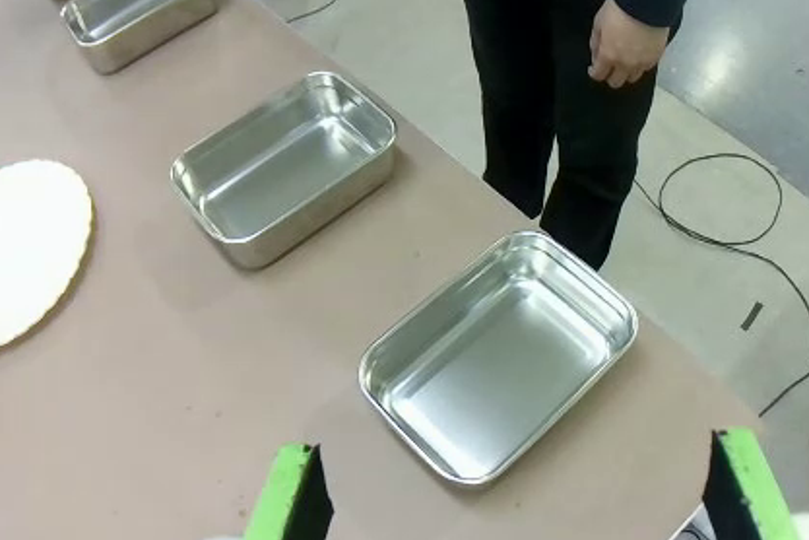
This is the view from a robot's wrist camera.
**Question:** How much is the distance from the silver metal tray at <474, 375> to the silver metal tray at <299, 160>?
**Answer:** Taking depth into account, the silver metal tray at <474, 375> and the silver metal tray at <299, 160> are 0.265 m apart.

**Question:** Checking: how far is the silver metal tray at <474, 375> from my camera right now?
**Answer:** The silver metal tray at <474, 375> sits 0.530 m from the camera.

